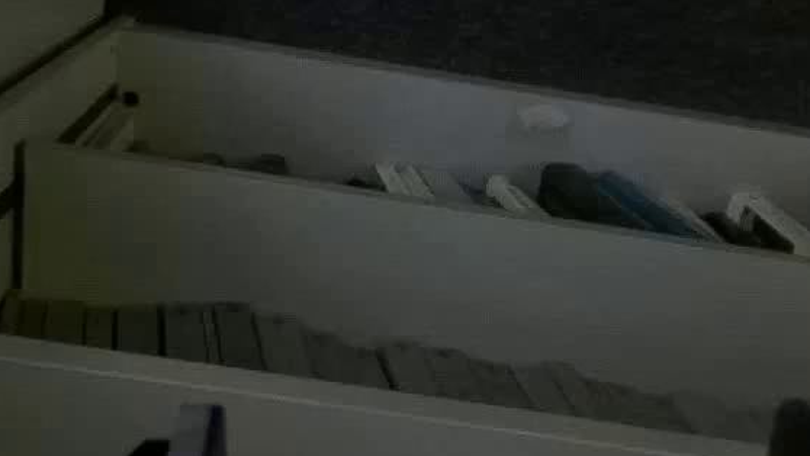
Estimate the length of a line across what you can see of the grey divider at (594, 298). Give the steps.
Real size ≈ 12.5 cm
Edges: (583, 369), (605, 229)
Apparent size = √((605 − 583)² + (369 − 229)²) = 142 px
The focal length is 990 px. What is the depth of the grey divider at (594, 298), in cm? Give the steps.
Depth = focal length × real size / apparent size = 990 × 12.5 / 142 = 87.1 cm
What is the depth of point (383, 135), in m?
1.16
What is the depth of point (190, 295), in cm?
88.9
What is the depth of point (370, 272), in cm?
85.2
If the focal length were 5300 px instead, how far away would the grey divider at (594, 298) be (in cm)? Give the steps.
Depth = focal length × real size / apparent size = 5300 × 12.5 / 142 = 466.5 cm
